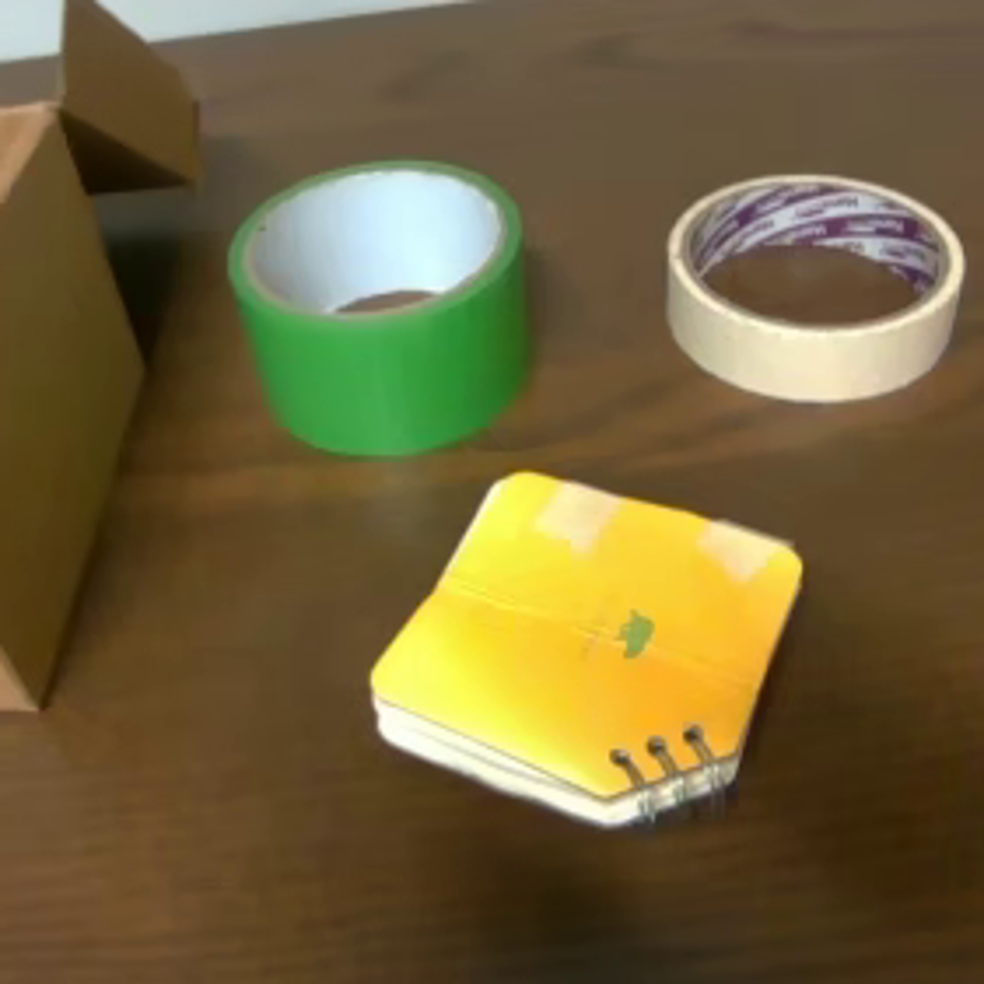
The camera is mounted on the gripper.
the yellow notepad distance from viewpoint - 26.0 centimetres.
the yellow notepad measured width - 7.9 centimetres.
